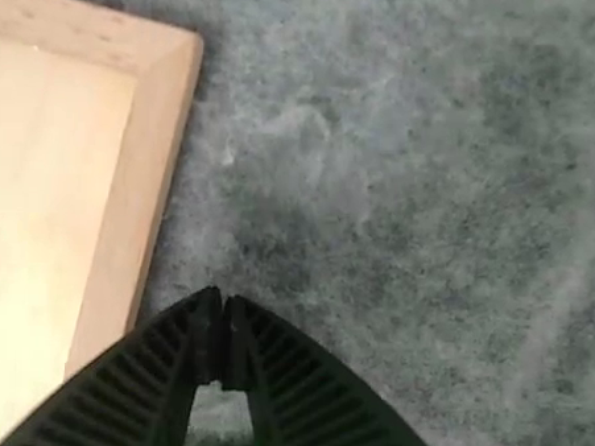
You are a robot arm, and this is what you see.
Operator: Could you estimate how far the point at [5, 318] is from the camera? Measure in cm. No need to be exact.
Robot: 12 cm
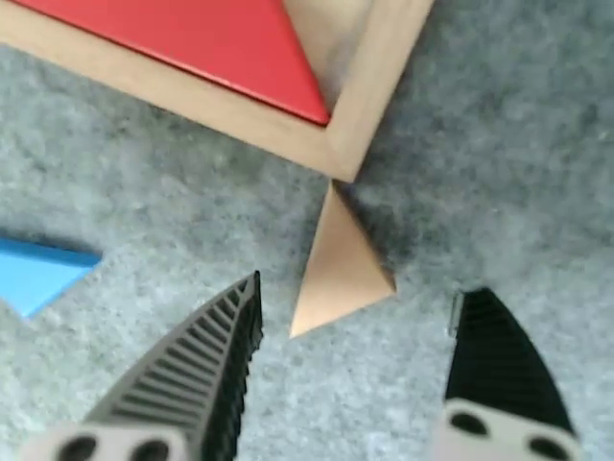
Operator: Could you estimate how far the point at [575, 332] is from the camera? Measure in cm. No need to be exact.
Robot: 12 cm
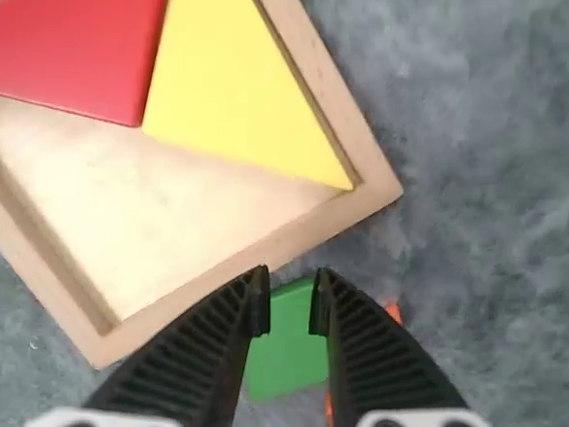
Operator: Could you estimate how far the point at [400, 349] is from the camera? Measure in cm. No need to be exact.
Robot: 9 cm
